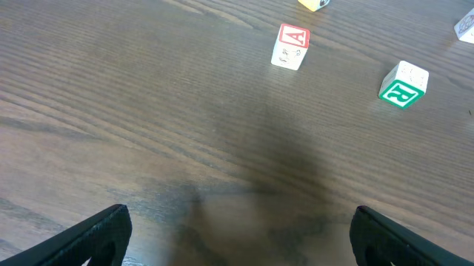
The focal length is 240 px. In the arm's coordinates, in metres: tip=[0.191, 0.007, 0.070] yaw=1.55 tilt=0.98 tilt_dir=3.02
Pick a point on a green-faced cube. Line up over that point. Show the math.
Green-faced cube: pixel (405, 81)
Spot straight below the gripper: (220, 240)
Offset right in the picture ≈ 0.167 m
Offset up in the picture ≈ 0.139 m
Picture right, in the arm's axes = (cos(yaw), sin(yaw)) = (cos(1.55), sin(1.55)) = (0.021, 1.000)
Picture up, in the arm's axes = (-sin(yaw), cos(yaw)) = (-1.000, 0.021)
Move = offset right * picture right + offset up * picture up = 0.167 * (0.021, 1.000) + 0.139 * (-1.000, 0.021) = (-0.135, 0.170) m
New position = tip + move = (0.191, 0.007) + (-0.135, 0.170) = (0.056, 0.177) m
Distance to move = sqrt((-0.135)^2 + 0.170^2) = 0.217 m
Lined up before moving (within 0.02 m)? 0.217 >= 0.02, so no
